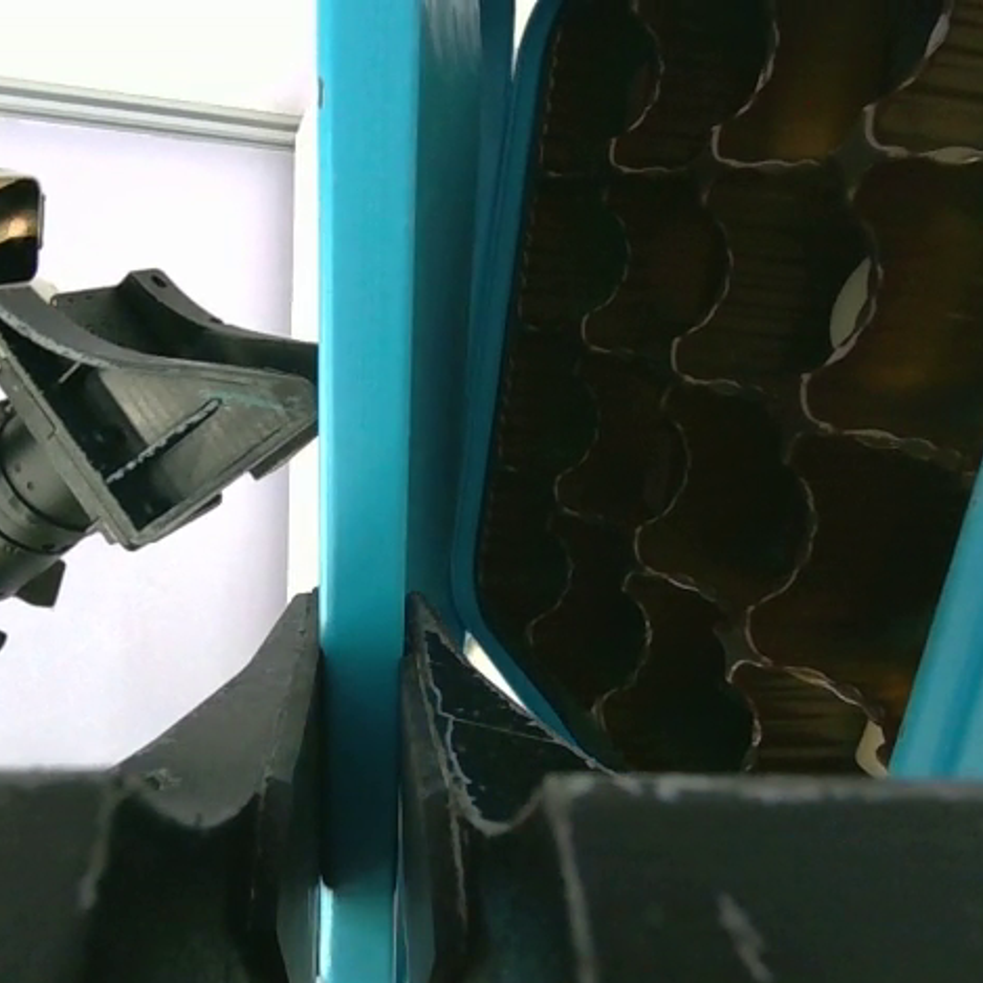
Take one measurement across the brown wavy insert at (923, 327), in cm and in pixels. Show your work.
Physical size ≈ 4.3 cm
Edge pixels: (894, 435), (968, 166)
Size in the image = √((968 − 894)² + (435 − 166)²) = 279 px
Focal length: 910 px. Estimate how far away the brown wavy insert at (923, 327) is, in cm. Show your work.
Depth = focal length × physical size ÷ size in the image = 910 × 4.3 ÷ 279 = 14.0 cm
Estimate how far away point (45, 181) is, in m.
0.967
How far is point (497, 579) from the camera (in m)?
0.288
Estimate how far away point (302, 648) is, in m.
0.113
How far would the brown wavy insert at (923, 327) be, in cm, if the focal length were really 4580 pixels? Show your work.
Depth = focal length × physical size ÷ size in the image = 4580 × 4.3 ÷ 279 = 70.6 cm
